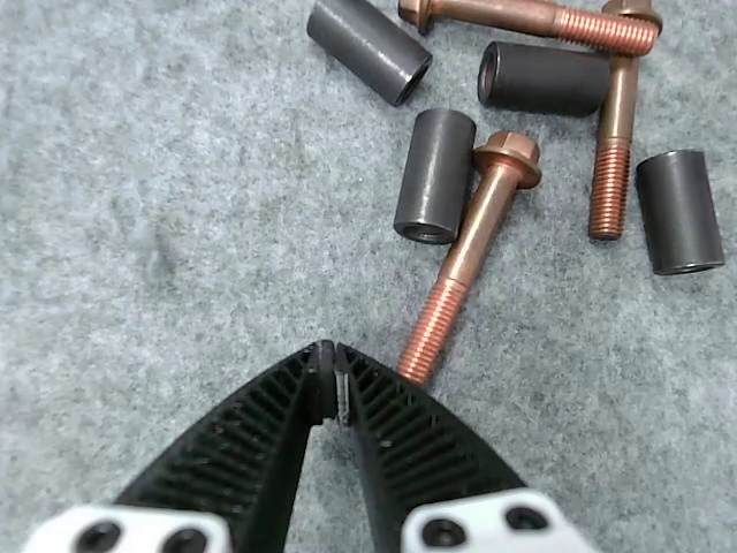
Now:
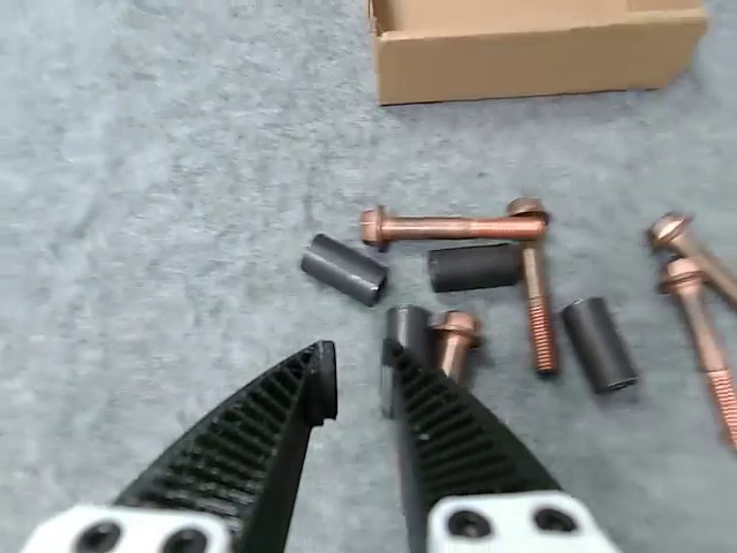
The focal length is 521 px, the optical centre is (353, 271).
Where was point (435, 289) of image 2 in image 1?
[485, 102]
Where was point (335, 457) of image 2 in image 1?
[317, 293]
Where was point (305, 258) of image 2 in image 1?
[315, 14]
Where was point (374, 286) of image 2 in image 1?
[406, 76]
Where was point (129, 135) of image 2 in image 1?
out of view
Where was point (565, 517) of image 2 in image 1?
on the gripper
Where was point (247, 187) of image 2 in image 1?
out of view
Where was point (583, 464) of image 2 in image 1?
[618, 351]
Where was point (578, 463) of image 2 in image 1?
[613, 349]
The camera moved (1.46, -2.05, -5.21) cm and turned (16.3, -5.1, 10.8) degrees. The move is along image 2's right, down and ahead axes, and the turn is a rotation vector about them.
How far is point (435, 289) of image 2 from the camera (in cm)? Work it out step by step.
Match in image 1: (485, 102)
Lens distortion: small
With the camera's turn undone = (485, 102) rotated by (-16.3, 5.1, -10.8) degrees = (507, 228)
Shift in x = 507 - 435 = 72 px
Pixels from centre = 507 - 353 = 154 px
Depth = (focal length · move right - pixels from centre · move ahead) / shift = (521 · 1.46 - 154 · (-5.21)) / 72 = (760.66 - (-802.34)) / 72 = 1563 / 72 = 21.7 cm
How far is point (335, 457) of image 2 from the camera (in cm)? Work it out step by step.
Match in image 1: (317, 293)
Lens distortion: small
With the camera's turn undone = (317, 293) rotated by (-16.3, 5.1, -10.8) degrees = (382, 449)
Shift in x = 382 - 335 = 47 px
Pixels from centre = 382 - 353 = 29 px
Depth = (focal length · move right - pixels from centre · move ahead) / shift = (521 · 1.46 - 29 · (-5.21)) / 47 = (760.66 - (-151.09)) / 47 = 911.75 / 47 = 19.4 cm
